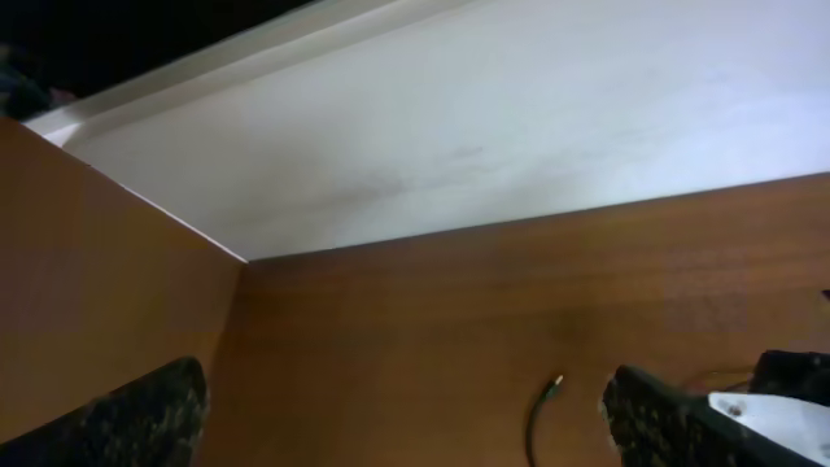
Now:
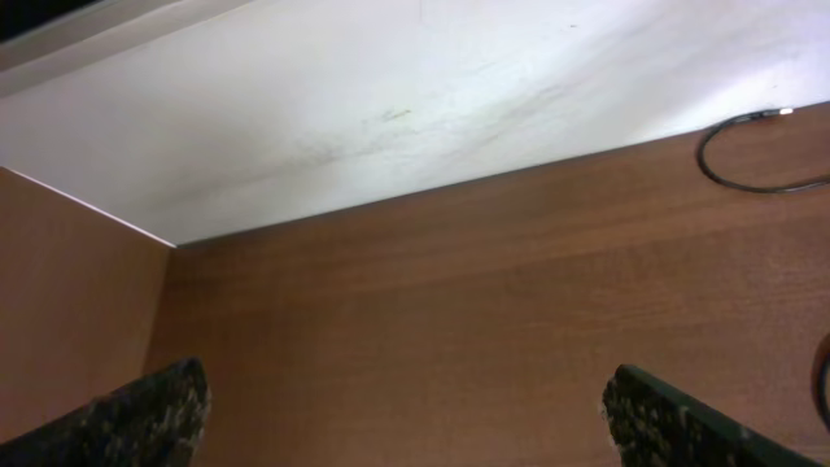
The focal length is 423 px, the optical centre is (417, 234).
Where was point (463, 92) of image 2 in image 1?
[534, 133]
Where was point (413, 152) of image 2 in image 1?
[479, 188]
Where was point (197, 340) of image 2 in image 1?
[259, 352]
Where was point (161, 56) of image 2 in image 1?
[261, 91]
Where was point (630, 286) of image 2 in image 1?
[701, 338]
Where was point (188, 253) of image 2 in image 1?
[257, 269]
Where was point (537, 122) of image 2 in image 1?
[606, 165]
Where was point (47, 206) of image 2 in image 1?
[145, 218]
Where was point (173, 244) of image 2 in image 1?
[245, 260]
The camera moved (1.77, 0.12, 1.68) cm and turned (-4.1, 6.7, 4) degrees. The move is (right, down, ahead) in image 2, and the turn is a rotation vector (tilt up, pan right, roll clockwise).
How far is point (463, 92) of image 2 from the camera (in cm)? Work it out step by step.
Match in image 1: (534, 133)
Lens distortion: small
Corrected for the turn = (534, 133) rotated by (4.1, -6.7, -4) degrees = (476, 97)
Disparity in x = 476 − 463 = 13 px
Pixels from centre = 476 − 417 = 59 px
Depth = (focal length × move right − pixels from centre × move ahead) ÷ disparity = (423 × 1.77 − 59 × 1.68) ÷ 13 = (748.71 − 99.12) ÷ 13 = 649.59 ÷ 13 = 50.0 cm
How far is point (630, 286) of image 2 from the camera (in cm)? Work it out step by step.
Match in image 1: (701, 338)
Lens distortion: small
Corrected for the turn = (701, 338) rotated by (4.1, -6.7, -4) degrees = (636, 284)
Disparity in x = 636 − 630 = 6 px, too small to triangulate
Estimated depth ≈ 51.7 cm
